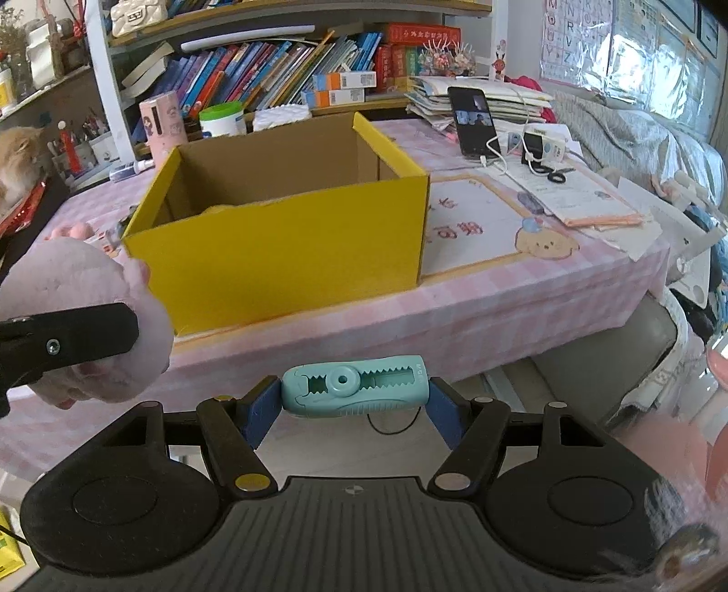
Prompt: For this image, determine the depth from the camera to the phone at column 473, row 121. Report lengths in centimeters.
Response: 52.0 cm

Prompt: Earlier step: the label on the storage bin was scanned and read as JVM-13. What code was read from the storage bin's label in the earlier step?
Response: The code read from the storage bin's label was JVM-13.

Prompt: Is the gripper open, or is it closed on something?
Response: Closed on an object

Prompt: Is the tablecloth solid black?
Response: No, the tablecloth is pink and white checked.

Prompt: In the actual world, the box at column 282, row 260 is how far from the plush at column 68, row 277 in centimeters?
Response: 17.6 cm

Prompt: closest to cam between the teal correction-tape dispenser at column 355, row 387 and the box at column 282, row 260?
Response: the teal correction-tape dispenser

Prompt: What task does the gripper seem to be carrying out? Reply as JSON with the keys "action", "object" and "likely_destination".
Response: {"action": "moving a held object", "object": "teal correction-tape dispenser", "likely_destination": "yellow box"}

